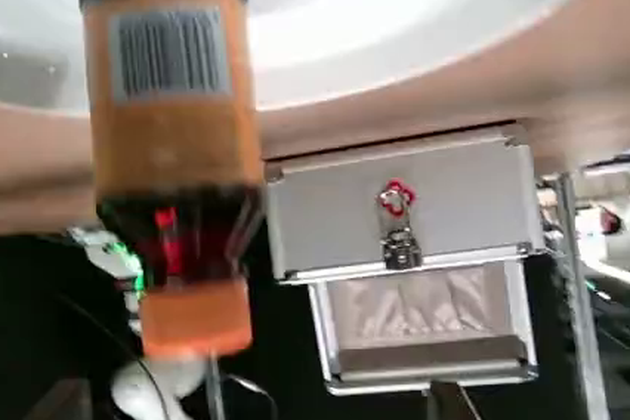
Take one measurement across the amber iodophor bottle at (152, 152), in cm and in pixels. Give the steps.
Actual size: about 4.1 cm
Endpoints: (93, 157), (258, 144)
Size in the image = sqrt((258 - 93)^2 + (157 - 144)^2) = 166 px
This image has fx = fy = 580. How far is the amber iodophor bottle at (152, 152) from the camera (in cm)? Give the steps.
Depth = focal length * actual size / size in the image = 580 * 4.1 / 166 = 14.3 cm
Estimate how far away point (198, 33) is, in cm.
13.9
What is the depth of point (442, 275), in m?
0.701
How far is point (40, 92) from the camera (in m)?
0.200
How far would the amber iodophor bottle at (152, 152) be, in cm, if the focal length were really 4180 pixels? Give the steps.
Depth = focal length * actual size / size in the image = 4180 * 4.1 / 166 = 103.2 cm
